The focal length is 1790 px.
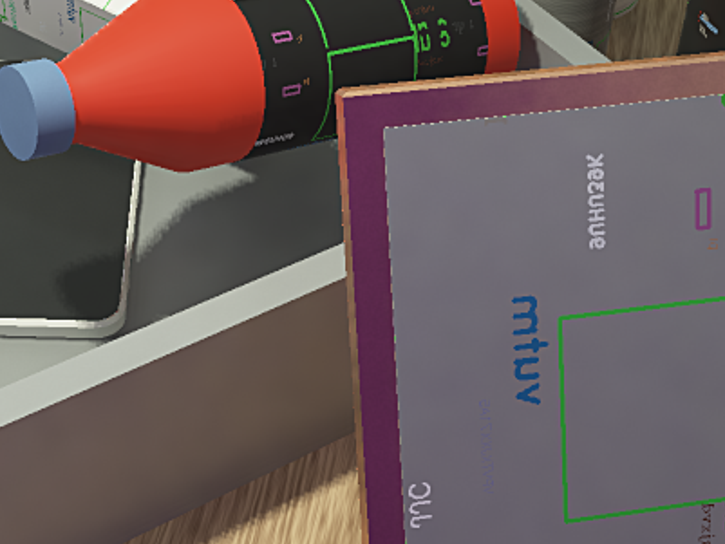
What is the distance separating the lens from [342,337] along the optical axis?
1.847 ft

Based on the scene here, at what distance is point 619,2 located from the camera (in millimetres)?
772

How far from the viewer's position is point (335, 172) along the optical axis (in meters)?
0.694

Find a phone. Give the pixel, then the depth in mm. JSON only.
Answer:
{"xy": [26, 234], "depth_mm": 645}

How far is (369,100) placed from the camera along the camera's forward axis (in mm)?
409

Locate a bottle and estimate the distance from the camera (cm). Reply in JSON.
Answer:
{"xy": [261, 58], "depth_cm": 56.9}

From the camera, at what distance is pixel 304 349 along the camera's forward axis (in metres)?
0.555

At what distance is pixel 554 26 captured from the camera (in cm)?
65.0

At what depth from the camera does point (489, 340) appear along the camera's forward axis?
42.9 centimetres
